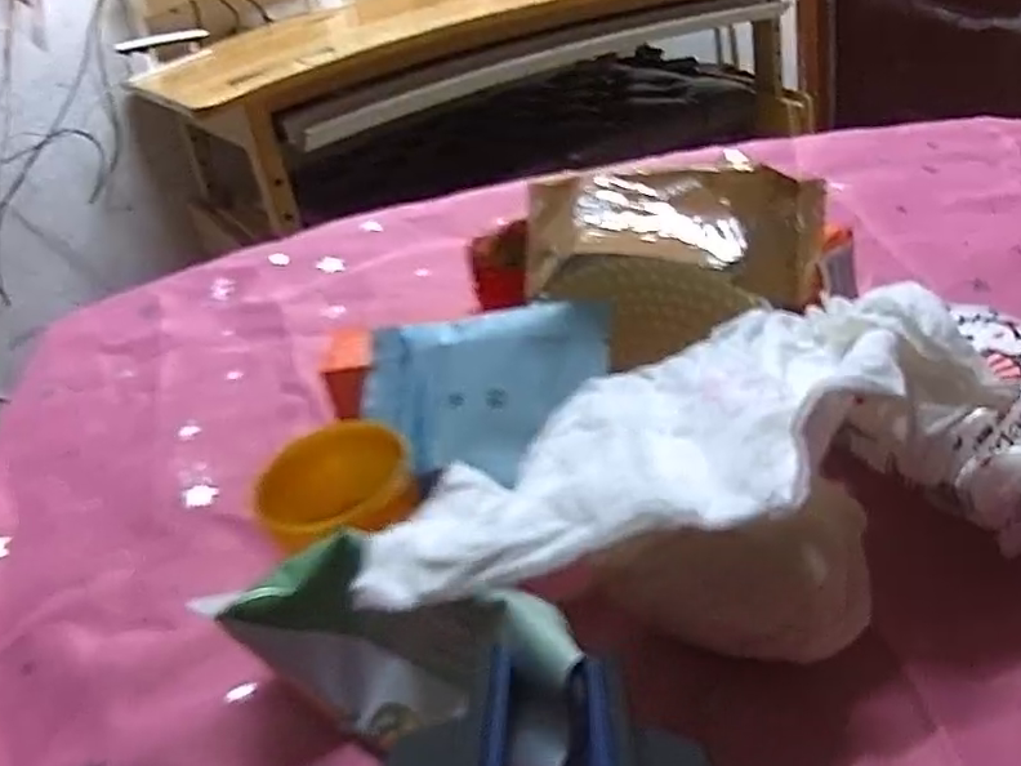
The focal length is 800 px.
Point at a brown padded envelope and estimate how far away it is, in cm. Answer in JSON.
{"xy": [665, 230], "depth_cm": 19.4}
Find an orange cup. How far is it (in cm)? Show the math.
Pixel: (330, 481)
Edge pixels: (251, 506), (409, 459)
Size in the image = √((409 - 251)² + (506 - 459)²) = 165 px
Actual size ≈ 4.2 cm
Distance = focal length · actual size / size in the image = 800 · 4.2 / 165 = 20.4 cm
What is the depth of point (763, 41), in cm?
129.9
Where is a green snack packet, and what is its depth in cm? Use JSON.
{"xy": [395, 642], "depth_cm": 13.9}
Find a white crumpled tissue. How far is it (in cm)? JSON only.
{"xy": [665, 449], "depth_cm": 14.2}
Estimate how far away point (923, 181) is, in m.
0.334
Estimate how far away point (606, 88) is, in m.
1.396
